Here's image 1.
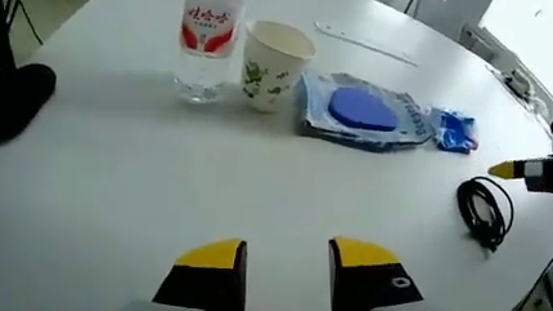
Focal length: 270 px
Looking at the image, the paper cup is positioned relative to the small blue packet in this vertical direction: up.
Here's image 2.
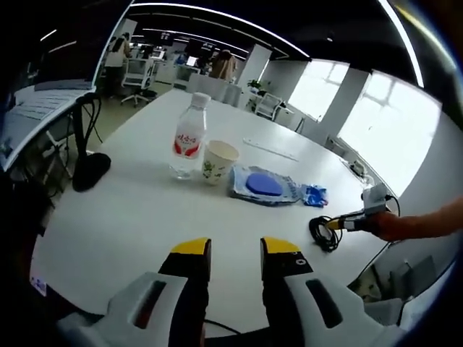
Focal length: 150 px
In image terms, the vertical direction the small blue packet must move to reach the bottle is up.
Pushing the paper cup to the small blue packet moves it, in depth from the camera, farther
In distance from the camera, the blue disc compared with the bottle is farther.
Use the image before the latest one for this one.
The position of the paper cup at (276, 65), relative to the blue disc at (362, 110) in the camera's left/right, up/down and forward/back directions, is 10.6 cm left, 3.7 cm up and 9.5 cm back.
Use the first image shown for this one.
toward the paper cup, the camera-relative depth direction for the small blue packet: closer
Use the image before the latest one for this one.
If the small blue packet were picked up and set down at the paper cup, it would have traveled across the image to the left.
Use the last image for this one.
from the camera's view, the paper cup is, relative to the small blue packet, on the left.
